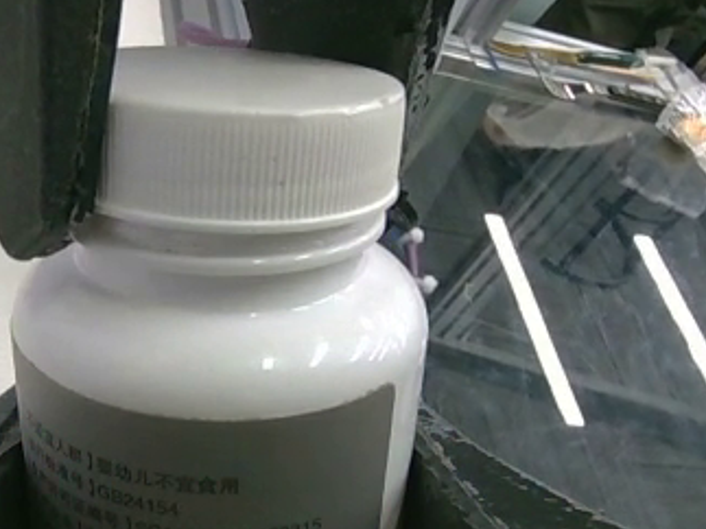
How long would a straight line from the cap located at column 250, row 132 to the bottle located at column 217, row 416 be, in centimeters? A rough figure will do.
3 cm
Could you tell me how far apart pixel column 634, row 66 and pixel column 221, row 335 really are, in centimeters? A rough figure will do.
89 cm
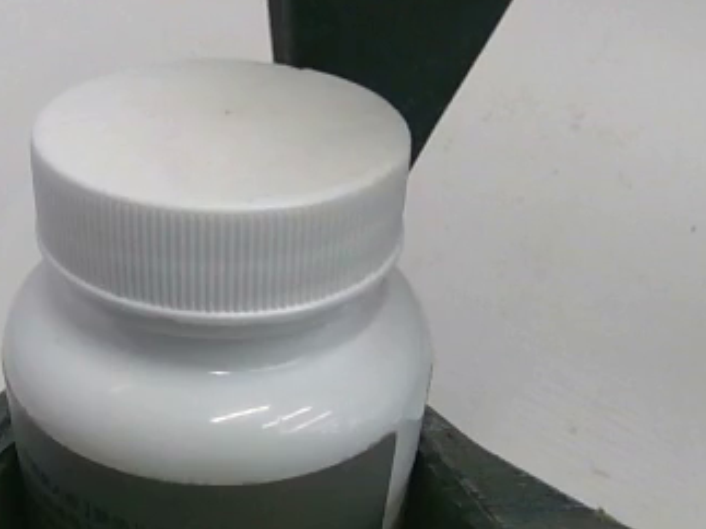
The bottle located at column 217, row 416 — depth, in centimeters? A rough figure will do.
8 cm
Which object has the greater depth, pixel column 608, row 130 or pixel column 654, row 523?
pixel column 608, row 130
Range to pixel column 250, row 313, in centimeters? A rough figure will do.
8 cm
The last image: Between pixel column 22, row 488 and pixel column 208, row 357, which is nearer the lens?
pixel column 208, row 357
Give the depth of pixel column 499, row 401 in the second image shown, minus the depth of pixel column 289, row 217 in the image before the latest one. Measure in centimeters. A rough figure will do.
29 cm
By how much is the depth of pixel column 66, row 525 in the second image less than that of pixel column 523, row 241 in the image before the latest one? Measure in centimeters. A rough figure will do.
55 cm
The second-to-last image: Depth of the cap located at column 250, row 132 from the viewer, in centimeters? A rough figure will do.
8 cm
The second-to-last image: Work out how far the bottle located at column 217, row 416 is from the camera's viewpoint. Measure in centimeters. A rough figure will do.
8 cm
